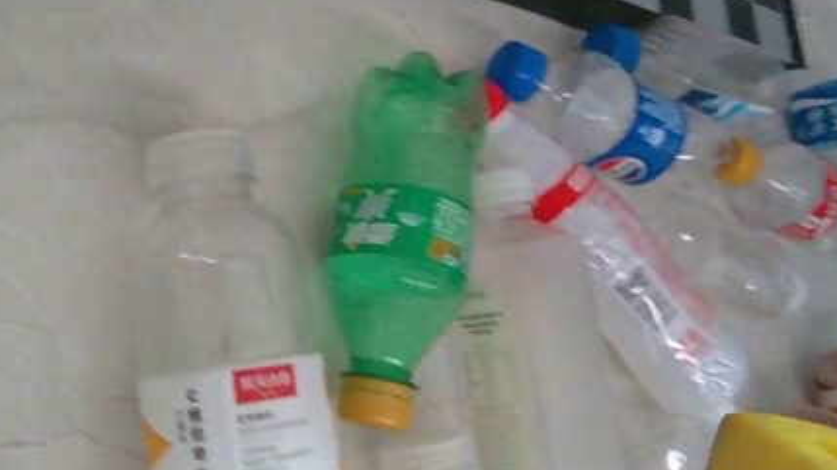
Operator: Do you know how wide the green bottle at (398, 260) is (inches)?
Robot: 2.1 inches
Operator: Would you say the orange cap at (742, 158) or the green bottle at (398, 260) is farther from the camera?
Robot: the orange cap
Operator: How far away from the viewer does the red-and-white label at (824, 217) sit (inches)?
Robot: 19.8 inches
Operator: If you measured the green bottle at (398, 260) with a tape, what would you get along its longest side (inches)?
Robot: 6.3 inches
Operator: How long would a straight line from the orange cap at (742, 158) to the green bottle at (398, 260) be (inches)?
Robot: 12.0 inches
